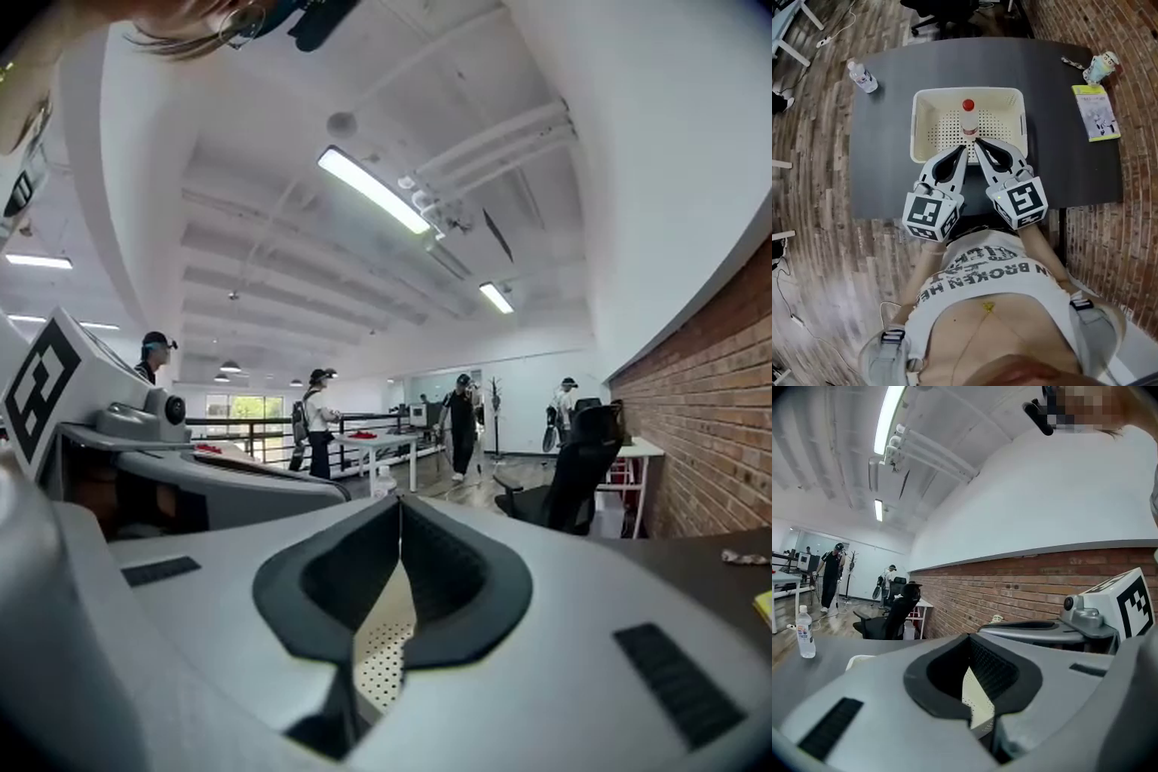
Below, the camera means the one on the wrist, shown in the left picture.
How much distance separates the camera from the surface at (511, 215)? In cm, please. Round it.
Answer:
About 204 cm.
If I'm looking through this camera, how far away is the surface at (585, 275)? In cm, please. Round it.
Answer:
About 269 cm.
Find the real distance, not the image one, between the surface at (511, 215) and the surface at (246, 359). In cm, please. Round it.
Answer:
About 646 cm.
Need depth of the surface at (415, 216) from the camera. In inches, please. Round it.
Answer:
About 72 in.
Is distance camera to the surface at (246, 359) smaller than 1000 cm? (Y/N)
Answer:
Y.
